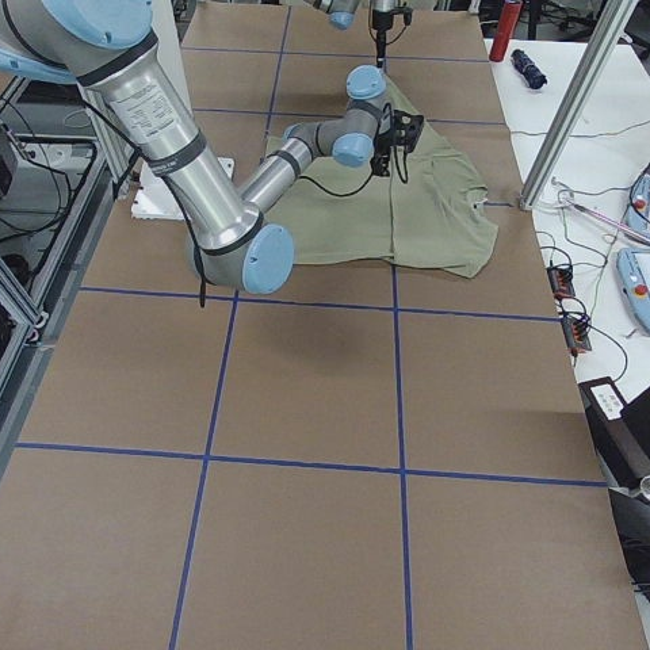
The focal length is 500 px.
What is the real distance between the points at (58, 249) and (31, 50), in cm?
187.1
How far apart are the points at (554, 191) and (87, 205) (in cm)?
212.9
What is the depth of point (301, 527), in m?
0.95
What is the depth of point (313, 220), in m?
1.41
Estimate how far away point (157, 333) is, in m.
1.19
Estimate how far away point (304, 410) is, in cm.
108.3
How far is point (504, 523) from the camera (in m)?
0.95
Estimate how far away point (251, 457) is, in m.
1.02
